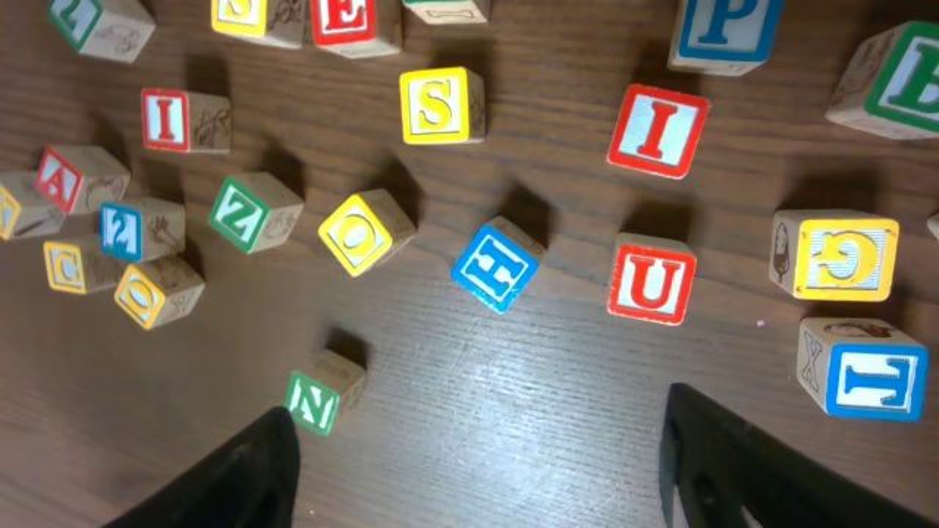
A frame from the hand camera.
Prompt: lateral delta fingertips to the green-faced cube seen at (x=258, y=207)
Roughly is fine. Reply in plain English.
Response: Roughly 10 cm left for the green-faced cube seen at (x=258, y=207).

Prompt: How far is the blue-framed block seen at (x=493, y=269) from where the fingertips are? Roughly is fine. Reply in plain English.
Response: About 12 cm straight-line.

Prompt: What's the remaining forward stroke to the green-faced cube seen at (x=258, y=207)? Roughly is fine. Reply in plain English.
Response: 15 cm in the pointing direction.

